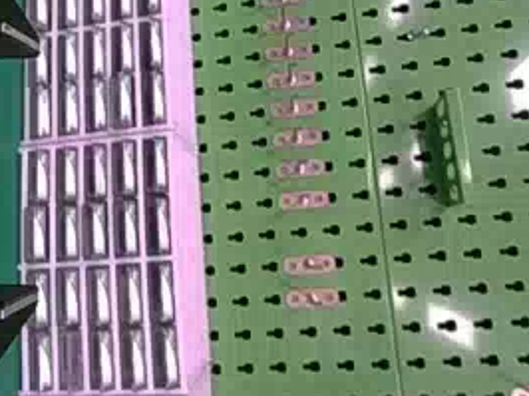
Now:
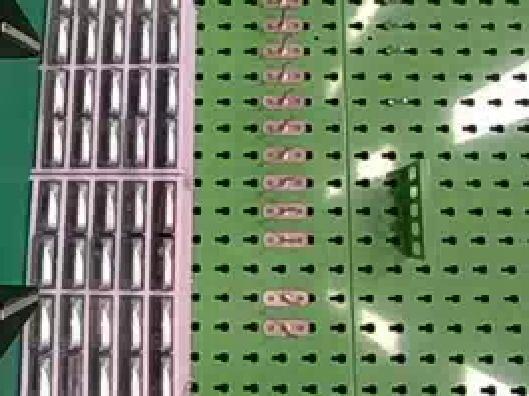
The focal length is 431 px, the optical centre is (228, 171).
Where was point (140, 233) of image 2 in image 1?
[132, 196]
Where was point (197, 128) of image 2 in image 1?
[198, 90]
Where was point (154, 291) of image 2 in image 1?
[150, 257]
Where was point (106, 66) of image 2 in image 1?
[87, 28]
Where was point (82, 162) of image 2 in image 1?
[69, 128]
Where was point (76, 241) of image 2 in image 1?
[67, 210]
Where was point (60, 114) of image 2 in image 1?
[44, 82]
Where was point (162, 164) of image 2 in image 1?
[150, 121]
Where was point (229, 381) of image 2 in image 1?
[253, 360]
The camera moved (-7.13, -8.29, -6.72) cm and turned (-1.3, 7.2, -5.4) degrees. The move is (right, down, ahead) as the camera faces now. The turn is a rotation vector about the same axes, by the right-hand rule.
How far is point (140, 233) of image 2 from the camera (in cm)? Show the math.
Match in image 1: (132, 196)
Lens distortion: small
With the camera's turn undone = (132, 196) rotated by (1.3, -7.2, 5.4) degrees = (72, 175)
Parallax in x = 72 - 140 = -68 px
Pixels from centre = 72 - 228 = -156 px
Depth = (focal length · move right - pixels from centre · move ahead) / parallax = (431 · (-7.13) - (-156) · (-6.72)) / (-68) = (-3073.03 - 1048.32) / (-68) = -4121.35 / (-68) = 60.6 cm
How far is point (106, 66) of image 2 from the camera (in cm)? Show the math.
Match in image 1: (87, 28)
Lens distortion: small
With the camera's turn undone = (87, 28) rotated by (1.3, -7.2, 5.4) degrees = (38, -6)
Parallax in y = -6 - 66 = -72 px
Pixels from centre = -6 - 171 = -177 px
Depth = (focal length · move down - pixels from centre · move ahead) / parallax = (431 · (-8.29) - (-177) · (-6.72)) / (-72) = (-3572.99 - 1189.44) / (-72) = -4762.43 / (-72) = 66.1 cm
